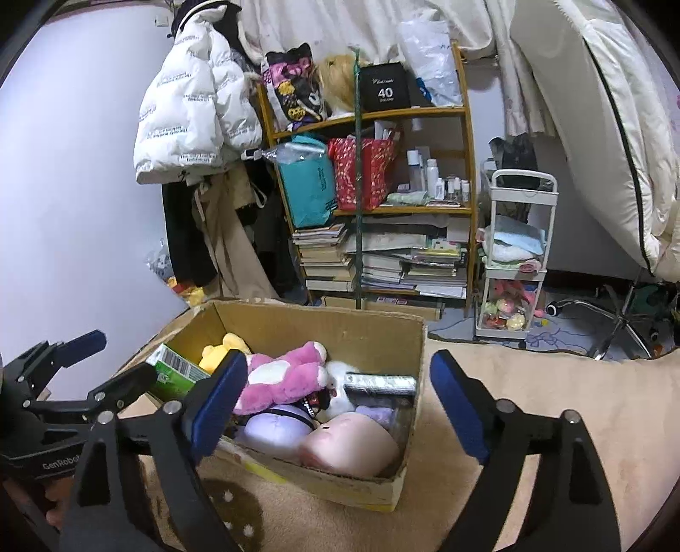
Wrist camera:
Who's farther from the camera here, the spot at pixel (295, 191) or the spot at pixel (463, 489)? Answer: the spot at pixel (295, 191)
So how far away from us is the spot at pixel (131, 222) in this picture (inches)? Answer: around 34.2 inches
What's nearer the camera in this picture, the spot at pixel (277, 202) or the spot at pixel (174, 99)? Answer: the spot at pixel (174, 99)
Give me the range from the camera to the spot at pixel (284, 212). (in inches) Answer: around 42.7 inches
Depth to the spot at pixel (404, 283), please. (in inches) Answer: around 38.5 inches
